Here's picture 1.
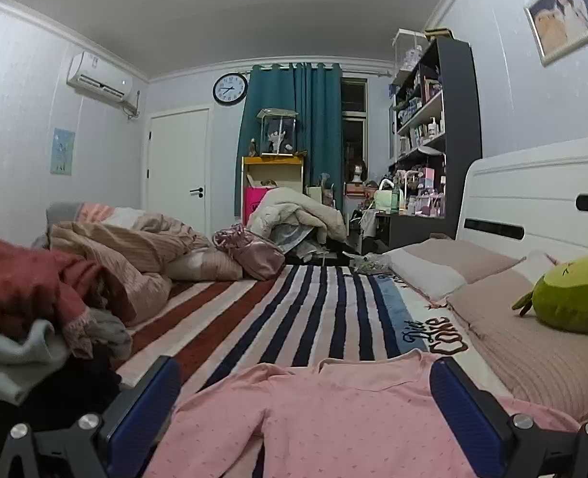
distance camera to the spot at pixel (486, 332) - 552 mm.
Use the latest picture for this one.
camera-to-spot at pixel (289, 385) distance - 446 mm.
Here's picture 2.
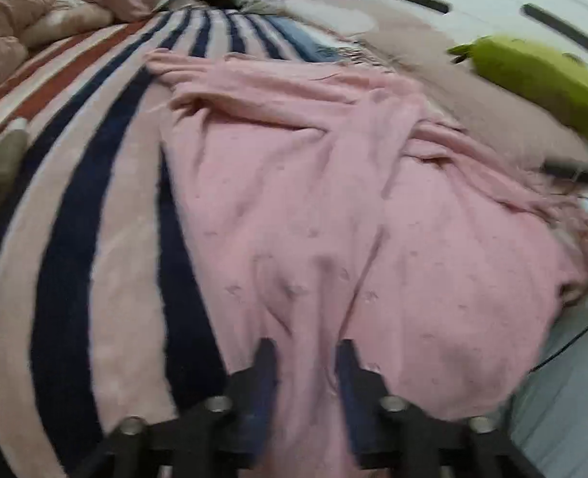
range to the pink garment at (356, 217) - 181 mm.
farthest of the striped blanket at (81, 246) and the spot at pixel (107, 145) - The spot at pixel (107, 145).
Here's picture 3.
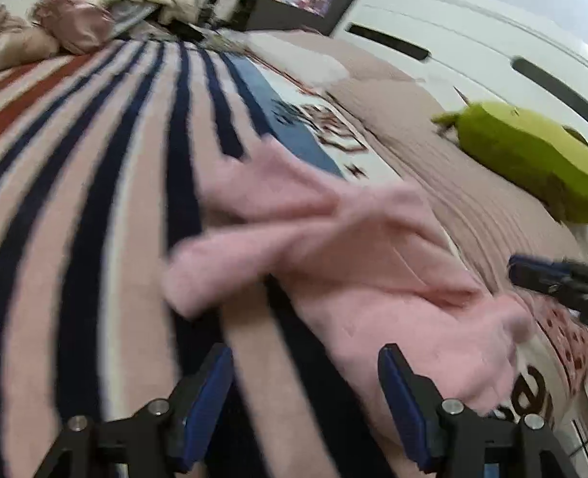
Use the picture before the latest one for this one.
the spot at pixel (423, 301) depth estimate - 149 mm.
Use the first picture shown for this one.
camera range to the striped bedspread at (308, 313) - 850 mm.
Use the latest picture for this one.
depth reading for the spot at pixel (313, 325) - 178 mm.
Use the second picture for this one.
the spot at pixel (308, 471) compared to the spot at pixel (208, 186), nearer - The spot at pixel (308, 471).
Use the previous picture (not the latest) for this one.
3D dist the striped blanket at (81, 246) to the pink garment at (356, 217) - 162 mm.
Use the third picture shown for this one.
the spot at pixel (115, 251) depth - 176 mm.
